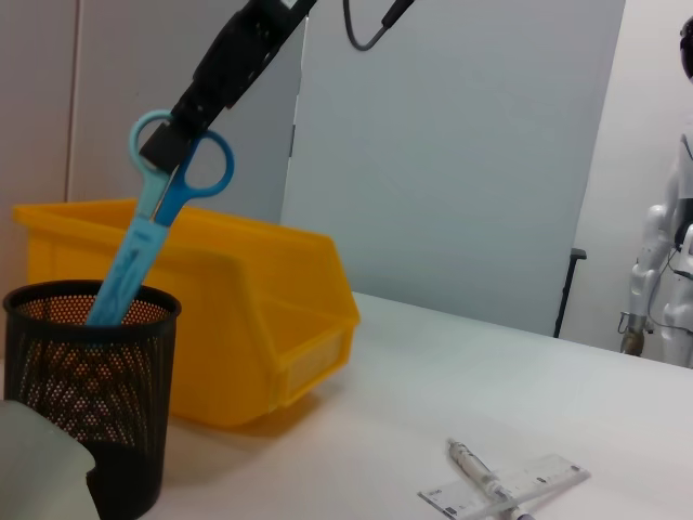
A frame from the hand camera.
Query: Please report the distance between the lens and the point at 595,325. (Unit: cm) Leave out the unit.
Result: 252.1
Query: I need to know: is the point at 171,329 nearer the camera than the point at 474,303 is? Answer yes or no.
Result: Yes.
Query: For the point at 279,169 and the point at 343,490, how much farther from the camera is the first? (Unit: cm) Leave out the unit.
Result: 49.0
Query: What's the depth of the point at 665,116 in this frame? (Unit: cm) Leave out the unit.
Result: 235.0
Query: How far does the camera sit from the point at 416,414? (Unit: cm) Leave out the unit.
Result: 51.0
